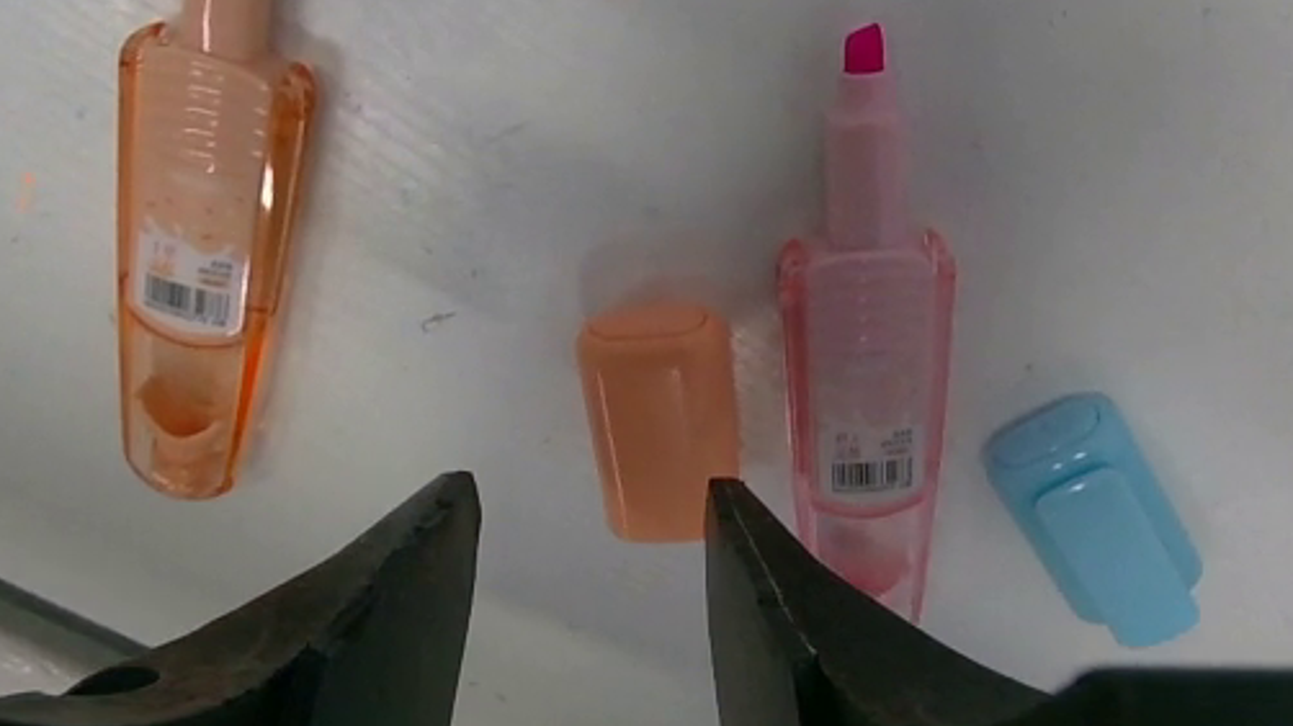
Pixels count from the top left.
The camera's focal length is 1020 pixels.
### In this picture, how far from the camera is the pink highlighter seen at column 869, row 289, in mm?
Somewhere near 152 mm.

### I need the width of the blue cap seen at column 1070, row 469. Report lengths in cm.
Just about 2.4 cm.

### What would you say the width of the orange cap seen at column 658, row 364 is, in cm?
I'd say 2.3 cm.

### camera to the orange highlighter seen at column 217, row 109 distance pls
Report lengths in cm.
I'd estimate 14.3 cm.

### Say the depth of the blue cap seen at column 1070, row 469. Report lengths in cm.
Approximately 16.5 cm.

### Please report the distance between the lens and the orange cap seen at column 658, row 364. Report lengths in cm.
Somewhere near 15.7 cm.

